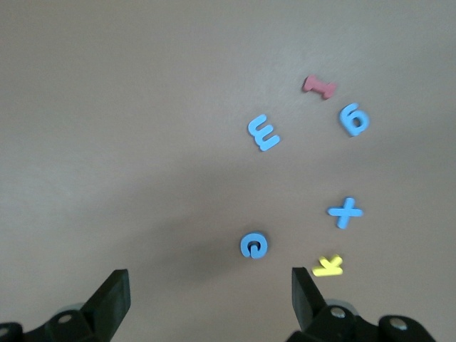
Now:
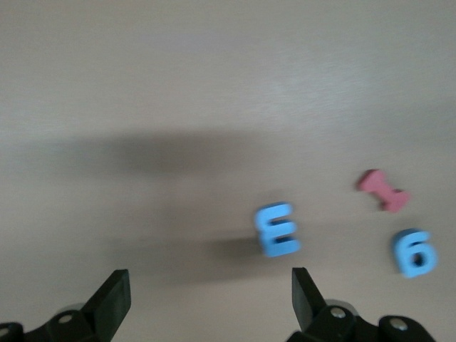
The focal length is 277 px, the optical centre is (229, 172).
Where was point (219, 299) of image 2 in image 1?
[243, 191]
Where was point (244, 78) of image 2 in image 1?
[213, 49]
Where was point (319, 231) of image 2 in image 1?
[289, 126]
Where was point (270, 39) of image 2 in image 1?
[220, 22]
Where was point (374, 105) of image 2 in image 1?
[294, 38]
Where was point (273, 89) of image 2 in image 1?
[231, 50]
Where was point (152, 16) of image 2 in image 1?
[149, 33]
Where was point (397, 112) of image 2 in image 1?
[310, 37]
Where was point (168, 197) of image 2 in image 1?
[191, 136]
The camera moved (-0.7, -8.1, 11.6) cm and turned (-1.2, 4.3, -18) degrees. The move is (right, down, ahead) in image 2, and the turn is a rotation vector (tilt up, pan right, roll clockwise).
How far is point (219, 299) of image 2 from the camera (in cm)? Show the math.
Match in image 1: (243, 191)
Lens distortion: small
Corrected for the turn = (243, 191) rotated by (1.2, -4.3, 18) degrees = (217, 185)
Parallax in y = 185 - 299 = -114 px
Pixels from centre = 185 - 172 = 13 px
Depth = (focal length · move down - pixels from centre · move ahead) / parallax = (277 · (-8.1) - 13 · 11.6) / (-114) = (-2243.7 - 150.8) / (-114) = -2394.5 / (-114) = 21.0 cm
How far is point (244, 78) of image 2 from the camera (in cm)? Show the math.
Match in image 1: (213, 49)
Lens distortion: small
Corrected for the turn = (213, 49) rotated by (1.2, -4.3, 18) degrees = (232, 40)
Parallax in y = 40 - 78 = -38 px
Pixels from centre = 40 - 172 = -132 px
Depth = (focal length · move down - pixels from centre · move ahead) / parallax = (277 · (-8.1) - (-132) · 11.6) / (-38) = (-2243.7 - (-1531.2)) / (-38) = -712.5 / (-38) = 18.8 cm
